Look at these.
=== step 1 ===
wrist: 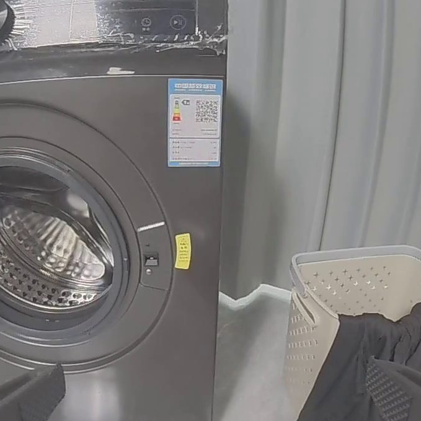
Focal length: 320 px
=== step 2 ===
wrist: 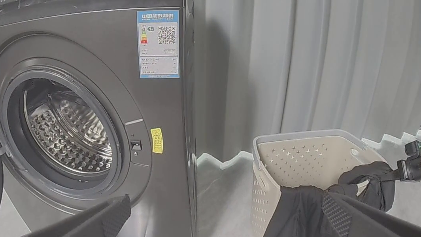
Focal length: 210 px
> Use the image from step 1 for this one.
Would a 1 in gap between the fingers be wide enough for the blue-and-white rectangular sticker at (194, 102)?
no
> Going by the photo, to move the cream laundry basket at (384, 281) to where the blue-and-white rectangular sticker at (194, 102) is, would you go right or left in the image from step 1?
left
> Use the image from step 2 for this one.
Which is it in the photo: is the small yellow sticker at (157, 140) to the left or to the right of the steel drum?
right
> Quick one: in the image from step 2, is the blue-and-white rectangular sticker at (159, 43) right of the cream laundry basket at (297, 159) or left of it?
left
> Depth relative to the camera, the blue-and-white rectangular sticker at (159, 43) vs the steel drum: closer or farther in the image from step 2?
closer
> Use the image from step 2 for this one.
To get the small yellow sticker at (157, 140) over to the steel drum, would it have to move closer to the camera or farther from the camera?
farther
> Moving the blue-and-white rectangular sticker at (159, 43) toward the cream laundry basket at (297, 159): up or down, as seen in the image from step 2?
down
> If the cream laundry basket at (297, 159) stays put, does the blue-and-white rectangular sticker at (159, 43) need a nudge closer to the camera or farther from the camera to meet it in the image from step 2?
farther
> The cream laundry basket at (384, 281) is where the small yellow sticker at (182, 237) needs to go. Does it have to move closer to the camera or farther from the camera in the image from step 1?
farther
